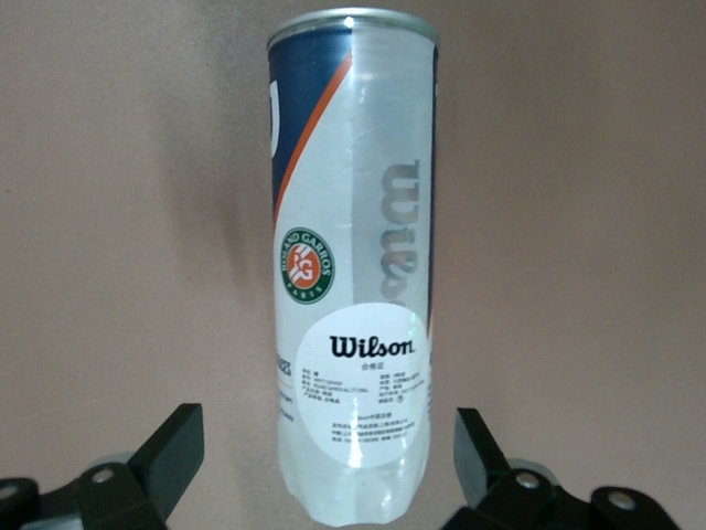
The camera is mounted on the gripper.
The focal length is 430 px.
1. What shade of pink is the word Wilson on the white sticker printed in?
The word Wilson on the white sticker is printed in black, not pink.
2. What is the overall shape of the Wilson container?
It is a tall cylinder.
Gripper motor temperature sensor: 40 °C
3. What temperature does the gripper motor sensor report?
The gripper motor sensor reports 40 °C.
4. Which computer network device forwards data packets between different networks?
A router forwards data packets between different networks.
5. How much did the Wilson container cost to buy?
I can't tell its price from the photo.
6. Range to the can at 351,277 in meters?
0.165 metres.
